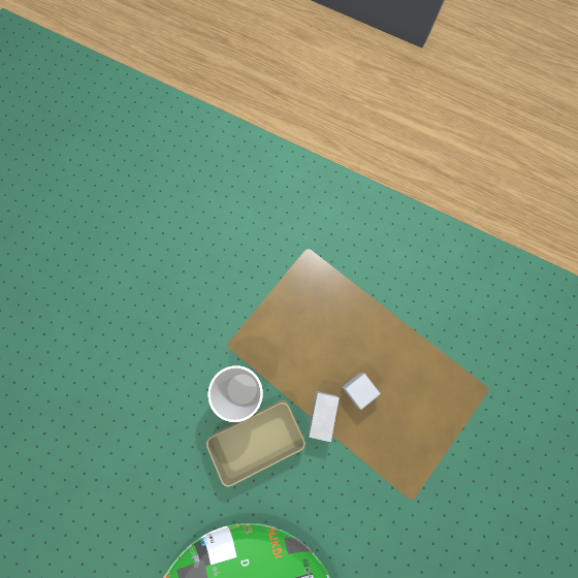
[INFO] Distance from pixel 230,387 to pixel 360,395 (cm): 19.8
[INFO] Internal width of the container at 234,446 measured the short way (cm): 6.9
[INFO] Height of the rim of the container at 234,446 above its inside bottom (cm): 3.2
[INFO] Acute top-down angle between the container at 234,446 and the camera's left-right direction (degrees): 26
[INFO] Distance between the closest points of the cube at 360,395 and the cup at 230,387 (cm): 12.3
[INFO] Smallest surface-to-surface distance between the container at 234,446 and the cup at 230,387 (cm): 1.1
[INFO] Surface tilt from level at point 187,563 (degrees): 22
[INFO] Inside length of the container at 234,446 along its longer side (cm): 12.7
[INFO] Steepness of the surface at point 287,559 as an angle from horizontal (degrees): 0
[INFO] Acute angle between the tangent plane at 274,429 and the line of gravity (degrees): 90
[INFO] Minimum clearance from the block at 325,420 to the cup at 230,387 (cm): 8.1
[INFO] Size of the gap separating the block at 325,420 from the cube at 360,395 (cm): 1.5
